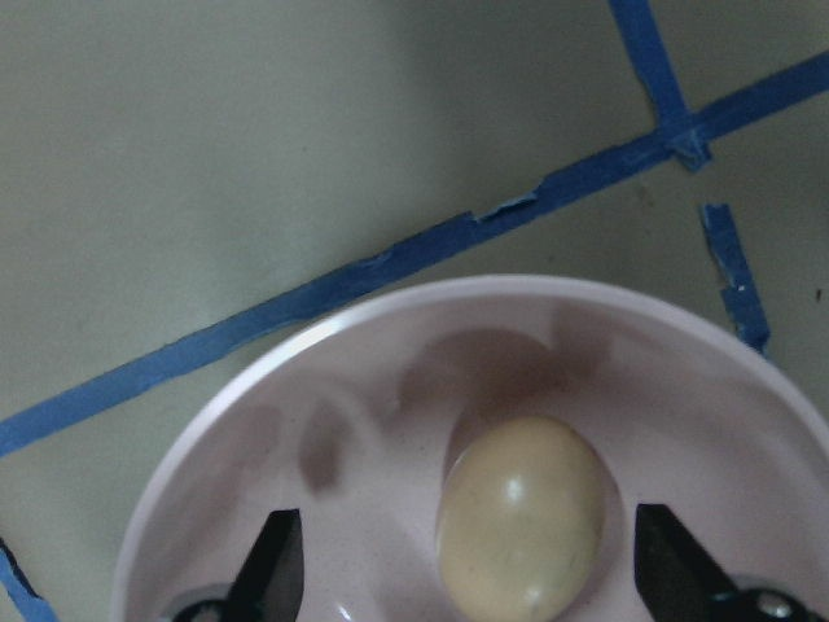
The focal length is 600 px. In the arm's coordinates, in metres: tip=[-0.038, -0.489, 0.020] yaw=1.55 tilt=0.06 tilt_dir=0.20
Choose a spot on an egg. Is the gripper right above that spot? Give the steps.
Egg: at (522, 517)
Where the gripper would land: (464, 528)
Gap right in the image: about 0.014 m
Gap up in the image: about 0.010 m
Image right, in the arm's axes = (cos(yaw), sin(yaw)) = (cos(1.55), sin(1.55)) = (0.021, 1.000)
Image up, in the arm's axes = (-sin(yaw), cos(yaw)) = (-1.000, 0.021)
Move = gap right * image right + gap up * image up = 0.014 * (0.021, 1.000) + 0.010 * (-1.000, 0.021) = (-0.010, 0.014) m
New position = tip + move = (-0.038, -0.489) + (-0.010, 0.014) = (-0.048, -0.475) m
Distance to move = sqrt((-0.010)^2 + 0.014^2) = 0.017 m
Lined up (within 0.02 m)? 0.017 < 0.02, so yes
